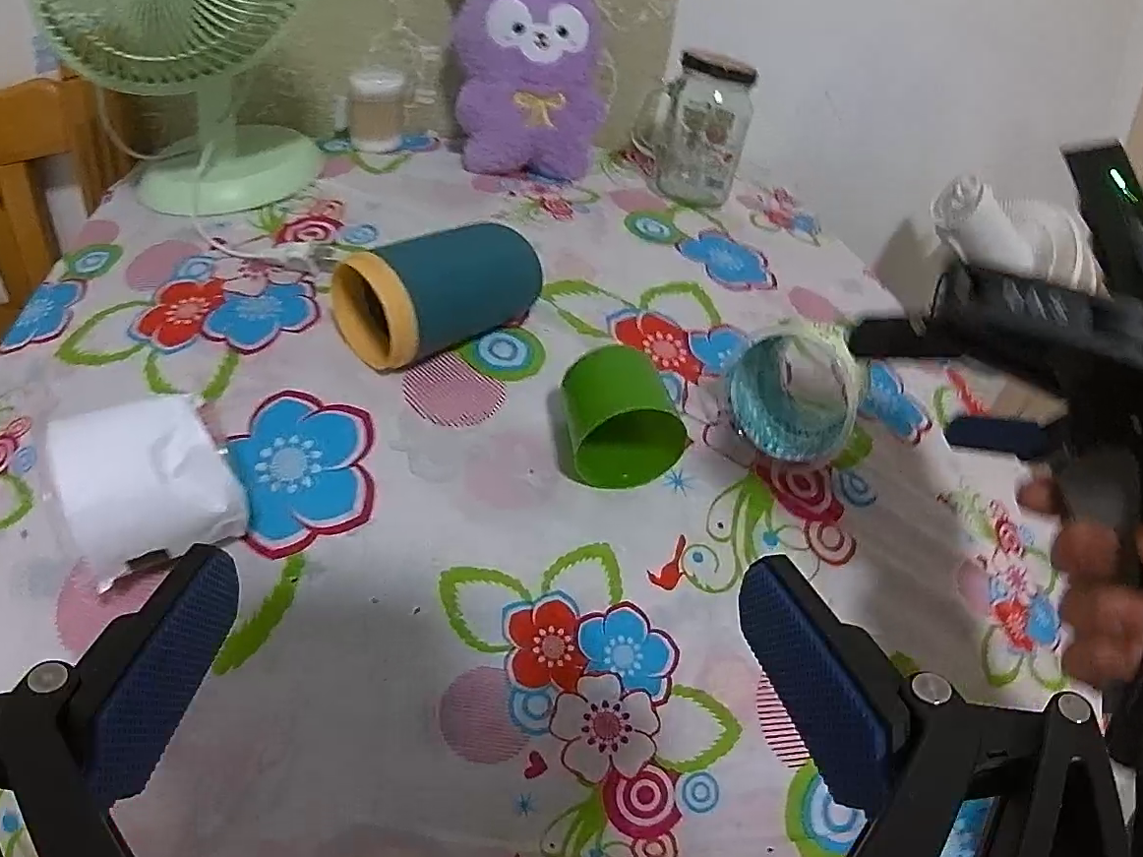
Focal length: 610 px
If a sonar at the camera pinged, whose echo would come back first, the green cup or the purple plush? The green cup
If two balls were rolled at equal speed straight from the camera, one to the green cup and one to the purple plush, which object would be hit first, the purple plush or the green cup? The green cup
With image rows numbered from the top starting at zero, is the row number of the purple plush larger than that of the green cup? No
Which would be less likely to stick out past the edges of a small coaster if placed on it, the purple plush or the green cup? The green cup
At the same range, which of the green cup or the purple plush would return fewer points to a depth camera? The green cup
